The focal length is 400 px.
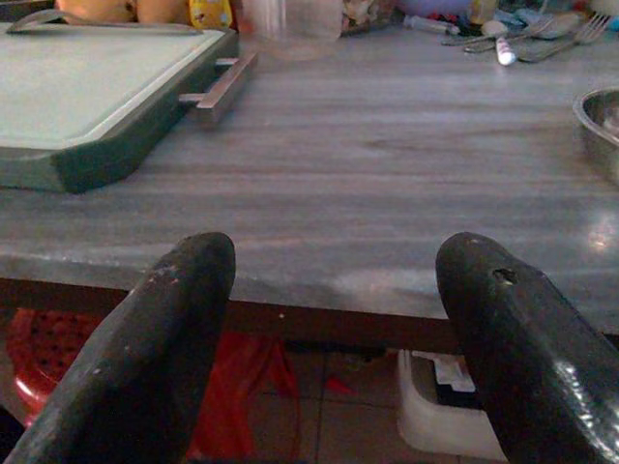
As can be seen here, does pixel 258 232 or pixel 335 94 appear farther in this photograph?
pixel 335 94

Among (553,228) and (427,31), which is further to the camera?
(427,31)

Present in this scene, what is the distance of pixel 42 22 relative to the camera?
388 millimetres

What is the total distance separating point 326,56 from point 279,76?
0.240 ft

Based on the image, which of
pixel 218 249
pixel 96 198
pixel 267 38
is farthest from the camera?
pixel 267 38

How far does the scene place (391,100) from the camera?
0.285 meters

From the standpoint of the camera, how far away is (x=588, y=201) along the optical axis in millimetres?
183

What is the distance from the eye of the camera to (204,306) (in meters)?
0.077

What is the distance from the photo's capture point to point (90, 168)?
18.5 centimetres

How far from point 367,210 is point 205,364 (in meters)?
0.115

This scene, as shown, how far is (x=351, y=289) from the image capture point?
0.144 meters

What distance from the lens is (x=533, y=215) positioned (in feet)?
0.572

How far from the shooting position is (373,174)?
0.202 meters

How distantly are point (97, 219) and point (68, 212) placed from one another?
0.016 metres

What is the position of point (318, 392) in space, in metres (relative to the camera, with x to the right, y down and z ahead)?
(0.011, 0.345, 0.847)

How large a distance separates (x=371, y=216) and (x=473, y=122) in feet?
0.422

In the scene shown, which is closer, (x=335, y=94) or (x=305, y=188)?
(x=305, y=188)

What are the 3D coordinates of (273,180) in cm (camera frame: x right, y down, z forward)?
(-2.0, -2.6, 19.8)

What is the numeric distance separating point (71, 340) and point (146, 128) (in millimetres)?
282

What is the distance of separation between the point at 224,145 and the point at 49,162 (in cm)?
8.6

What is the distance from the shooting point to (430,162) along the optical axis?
0.694 feet

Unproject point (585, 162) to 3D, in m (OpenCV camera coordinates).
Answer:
(0.147, -0.038, 0.213)

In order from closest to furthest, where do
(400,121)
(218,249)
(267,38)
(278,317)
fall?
(218,249)
(278,317)
(400,121)
(267,38)
